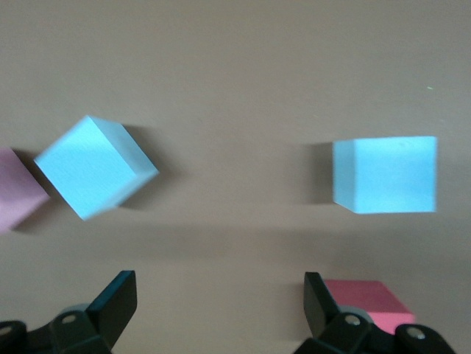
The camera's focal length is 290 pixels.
tool-frame move to the pink block at pixel (22, 195) (m): left 0.19 / up 0.04 / forward 0.10
pre-approach fingertip alignment for the light blue block at pixel (383, 175) (m): right 0.12 / up 0.06
remaining stroke from the jaw tips to the light blue block at pixel (383, 175) (m): 0.06
